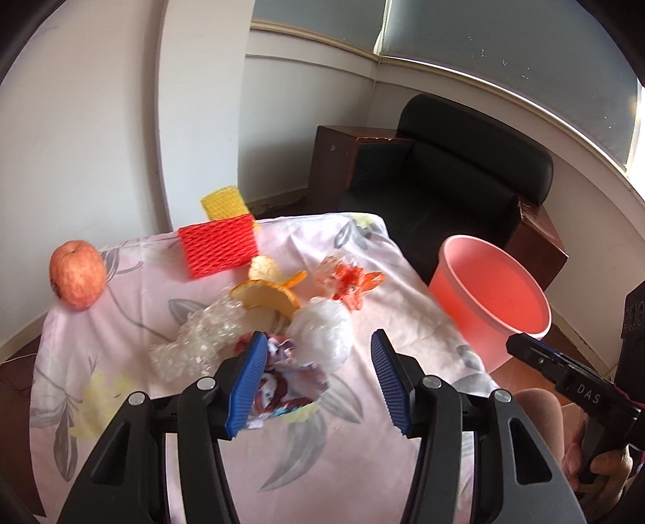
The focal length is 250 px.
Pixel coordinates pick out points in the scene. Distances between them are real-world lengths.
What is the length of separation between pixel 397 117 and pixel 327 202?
2.917 feet

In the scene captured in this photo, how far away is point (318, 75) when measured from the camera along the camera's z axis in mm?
955

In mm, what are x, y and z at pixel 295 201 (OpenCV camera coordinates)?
(-146, -418, 1392)

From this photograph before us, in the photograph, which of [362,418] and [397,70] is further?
[397,70]

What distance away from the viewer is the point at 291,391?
0.17 meters

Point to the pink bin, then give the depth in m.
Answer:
(489, 298), 0.405 m

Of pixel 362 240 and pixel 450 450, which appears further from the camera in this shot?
pixel 362 240

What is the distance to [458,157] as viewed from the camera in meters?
0.91

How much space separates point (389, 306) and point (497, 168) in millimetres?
1007

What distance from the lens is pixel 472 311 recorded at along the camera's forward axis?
0.25 metres

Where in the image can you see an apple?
(76, 279)

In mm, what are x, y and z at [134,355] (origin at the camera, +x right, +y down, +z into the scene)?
(-179, 78, 178)

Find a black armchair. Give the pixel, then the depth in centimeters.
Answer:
(443, 189), 96.0 centimeters

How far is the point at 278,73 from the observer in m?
0.82

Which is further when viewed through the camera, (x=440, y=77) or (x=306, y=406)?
(x=440, y=77)

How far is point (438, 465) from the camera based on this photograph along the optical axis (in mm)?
42

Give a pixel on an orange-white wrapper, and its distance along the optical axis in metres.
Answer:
(346, 282), 0.251 metres

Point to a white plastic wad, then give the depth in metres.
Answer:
[322,329], 0.182 metres

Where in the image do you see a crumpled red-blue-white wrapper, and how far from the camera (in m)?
[288,377], 0.165 m

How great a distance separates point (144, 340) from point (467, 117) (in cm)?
133.0

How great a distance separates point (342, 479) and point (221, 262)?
9.81 inches

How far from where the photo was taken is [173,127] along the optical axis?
1.751ft

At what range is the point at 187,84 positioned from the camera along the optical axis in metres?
0.47
